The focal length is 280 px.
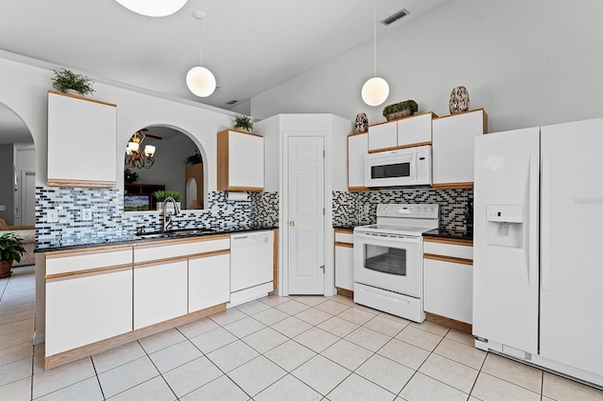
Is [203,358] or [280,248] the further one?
[280,248]

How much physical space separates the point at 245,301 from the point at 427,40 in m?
3.81

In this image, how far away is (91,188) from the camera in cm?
278

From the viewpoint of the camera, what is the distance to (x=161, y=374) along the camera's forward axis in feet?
6.57

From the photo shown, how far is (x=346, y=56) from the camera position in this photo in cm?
417

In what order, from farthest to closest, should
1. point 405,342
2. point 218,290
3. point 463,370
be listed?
point 218,290, point 405,342, point 463,370

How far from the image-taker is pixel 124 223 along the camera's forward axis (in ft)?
9.89

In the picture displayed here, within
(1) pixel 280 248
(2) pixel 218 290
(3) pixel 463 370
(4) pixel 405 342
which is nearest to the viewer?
(3) pixel 463 370

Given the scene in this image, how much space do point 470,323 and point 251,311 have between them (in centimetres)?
219

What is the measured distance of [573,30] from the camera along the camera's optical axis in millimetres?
2460

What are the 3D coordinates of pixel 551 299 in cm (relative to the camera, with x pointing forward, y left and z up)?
(197, -176, -70)

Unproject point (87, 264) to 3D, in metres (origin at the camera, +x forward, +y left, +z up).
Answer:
(2.24, 1.70, -0.51)

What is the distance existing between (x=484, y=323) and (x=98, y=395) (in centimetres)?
283

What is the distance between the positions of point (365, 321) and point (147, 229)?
260 cm

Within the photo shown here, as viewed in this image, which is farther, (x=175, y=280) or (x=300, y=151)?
(x=300, y=151)

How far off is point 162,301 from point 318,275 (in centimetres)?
184

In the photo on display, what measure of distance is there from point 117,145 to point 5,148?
7737 millimetres

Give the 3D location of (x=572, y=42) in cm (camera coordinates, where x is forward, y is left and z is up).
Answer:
(247, -239, 140)

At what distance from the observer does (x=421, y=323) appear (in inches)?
111

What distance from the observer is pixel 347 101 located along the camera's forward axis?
4190mm

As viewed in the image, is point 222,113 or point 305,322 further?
point 222,113

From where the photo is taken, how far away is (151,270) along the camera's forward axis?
8.43 feet

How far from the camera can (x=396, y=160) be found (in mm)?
3176
